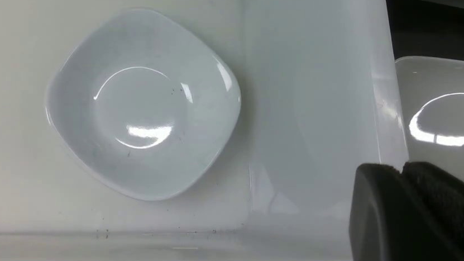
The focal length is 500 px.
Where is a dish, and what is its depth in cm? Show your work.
Location: (144, 90)
Edges: (82, 42), (208, 168)
Size in pixels = √((208 - 82)² + (168 - 42)²) = 178 px
Real size ≈ 13.7 cm
Distance from the camera = focal length × real size / size in pixels = 500 × 13.7 / 178 = 38.5 cm
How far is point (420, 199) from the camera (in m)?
0.101
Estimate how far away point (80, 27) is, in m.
0.394
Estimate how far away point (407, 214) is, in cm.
9.7
